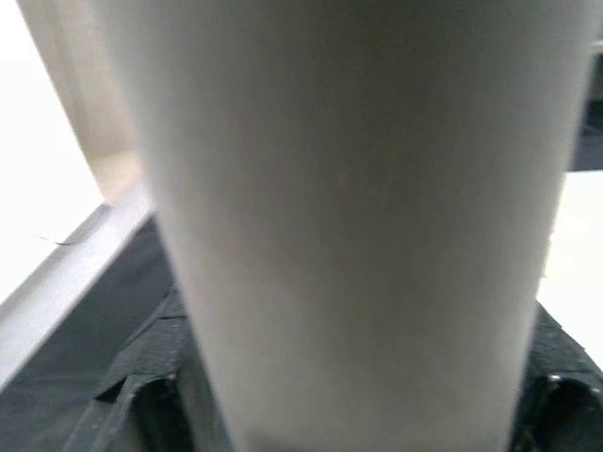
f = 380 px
The distance from the camera to the point at (352,250) is 46 mm.
From the point at (129,355) to the point at (352,250) it is 45 mm.
The range from the camera to the point at (95,406) is 60 mm.
The camera is separated from the point at (543,337) by 63 mm.
The distance separating the point at (382,199) and the point at (122,371) is roughly 51 mm.
Along the camera's viewing axis, the point at (315,84) is 39 mm out.
The distance between the lens and the point at (382,199) is 43 mm.
